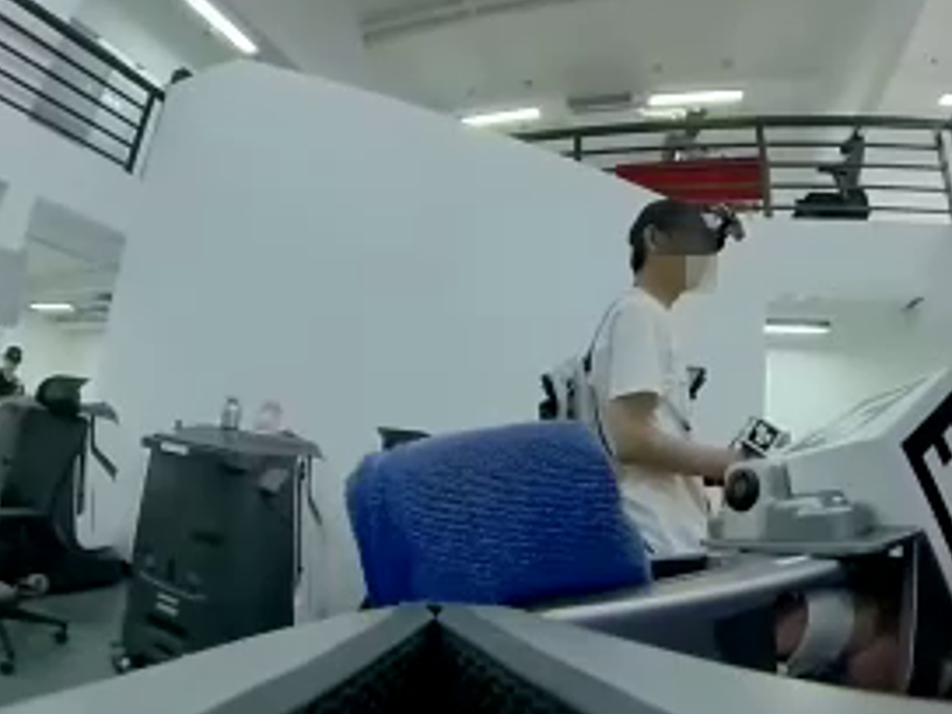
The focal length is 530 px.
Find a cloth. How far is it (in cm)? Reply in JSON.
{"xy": [498, 519], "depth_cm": 14.5}
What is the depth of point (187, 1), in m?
5.058
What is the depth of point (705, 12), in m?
4.652
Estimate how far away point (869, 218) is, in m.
3.103
